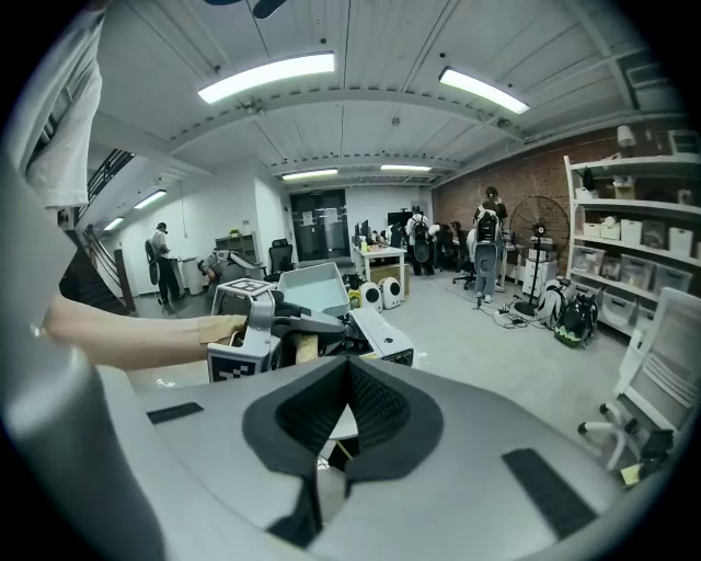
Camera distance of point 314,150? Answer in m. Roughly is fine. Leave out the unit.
2.7
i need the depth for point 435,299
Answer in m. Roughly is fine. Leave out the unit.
2.2
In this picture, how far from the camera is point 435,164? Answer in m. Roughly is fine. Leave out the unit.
3.1
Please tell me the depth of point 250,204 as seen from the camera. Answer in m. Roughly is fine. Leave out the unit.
2.5
